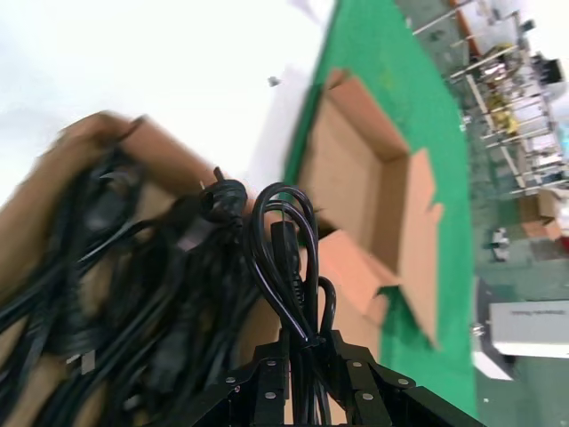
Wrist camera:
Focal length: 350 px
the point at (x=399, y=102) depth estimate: 72.6 cm.
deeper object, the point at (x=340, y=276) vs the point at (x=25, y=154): The point at (x=340, y=276).
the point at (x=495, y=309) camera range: 227.1 cm.
